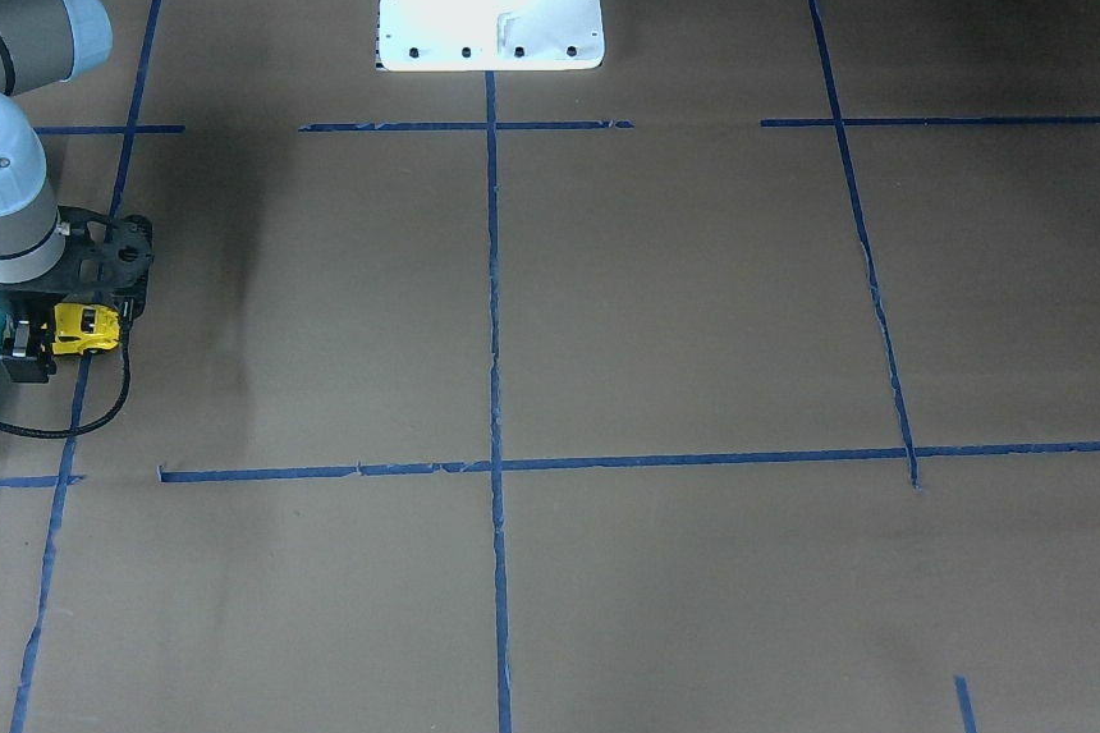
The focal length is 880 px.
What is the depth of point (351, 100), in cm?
100.5
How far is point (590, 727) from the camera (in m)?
0.744
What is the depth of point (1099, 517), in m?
0.840
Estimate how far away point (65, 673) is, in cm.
74.8
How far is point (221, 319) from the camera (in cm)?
88.3
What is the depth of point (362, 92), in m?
1.008
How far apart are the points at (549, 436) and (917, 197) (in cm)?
49.8
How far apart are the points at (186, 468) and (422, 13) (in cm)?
58.3
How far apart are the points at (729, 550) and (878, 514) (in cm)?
15.0
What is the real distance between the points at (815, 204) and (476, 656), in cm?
59.1
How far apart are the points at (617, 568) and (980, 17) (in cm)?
82.6
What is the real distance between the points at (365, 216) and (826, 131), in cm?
53.1
